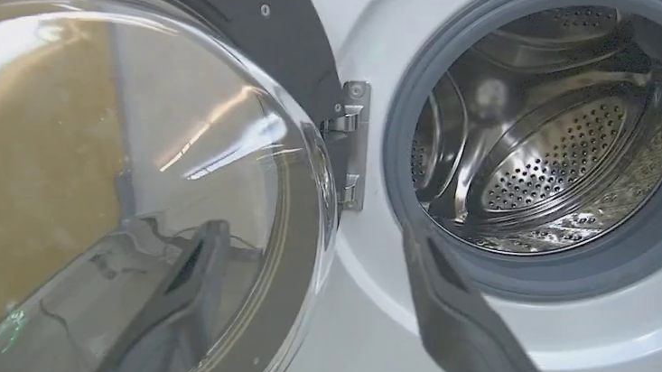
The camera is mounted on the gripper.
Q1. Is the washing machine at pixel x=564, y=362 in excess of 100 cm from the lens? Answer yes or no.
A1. no

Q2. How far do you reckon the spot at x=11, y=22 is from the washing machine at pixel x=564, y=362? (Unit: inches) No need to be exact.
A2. About 23 in, straight-line.

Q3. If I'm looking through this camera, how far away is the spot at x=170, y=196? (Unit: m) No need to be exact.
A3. Estimated at 0.23 m.

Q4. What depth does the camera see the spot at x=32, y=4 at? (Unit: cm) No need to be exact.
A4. Roughly 20 cm.

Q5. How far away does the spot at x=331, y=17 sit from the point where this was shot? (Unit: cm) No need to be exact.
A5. Its depth is about 41 cm.

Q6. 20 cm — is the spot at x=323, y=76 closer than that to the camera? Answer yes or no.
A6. no

